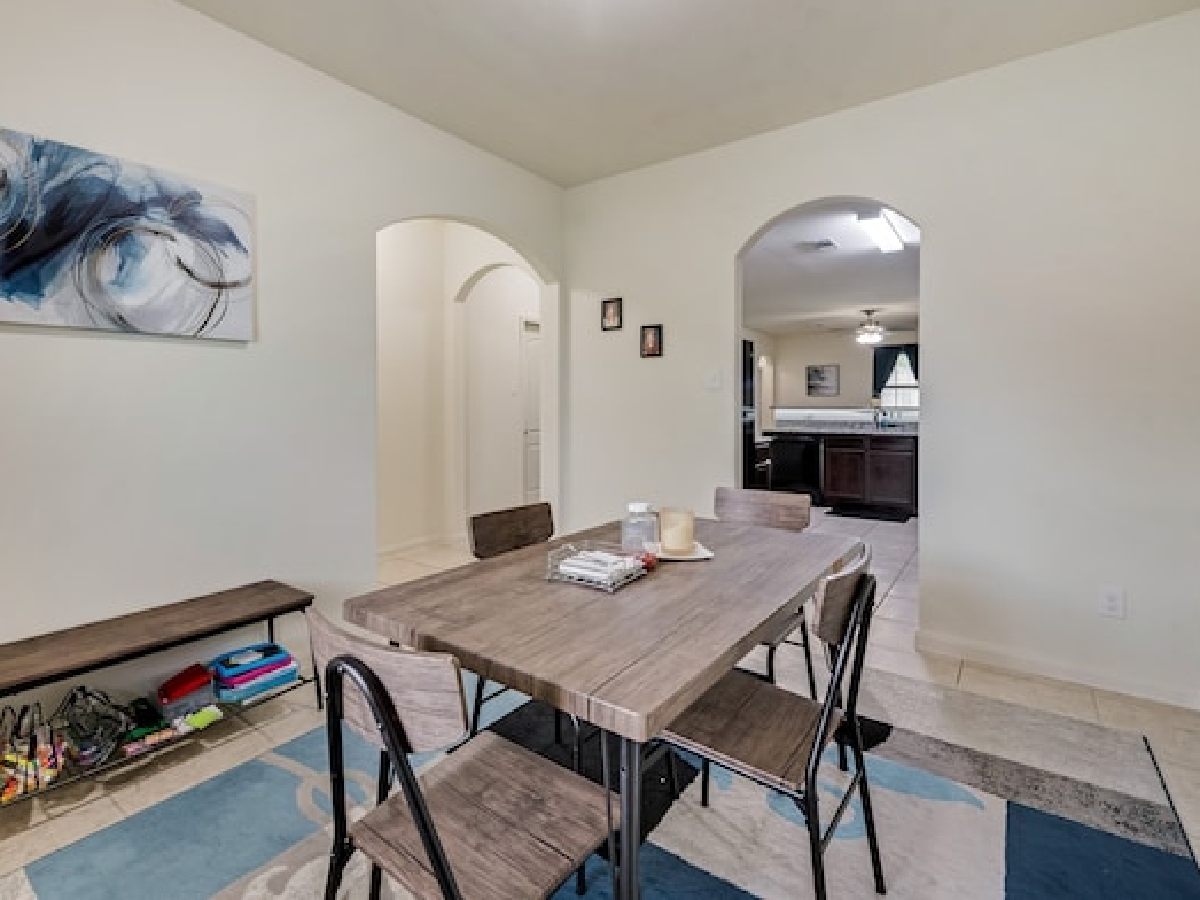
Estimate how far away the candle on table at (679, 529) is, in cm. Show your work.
Edges: (676, 508), (676, 556)
Physical span ≈ 14.0 cm
Span in pixels = 556 - 508 = 48 px
Focal length ≈ 610 px
Depth = focal length · physical span / span in pixels = 610 · 14.0 / 48 = 177.9 cm
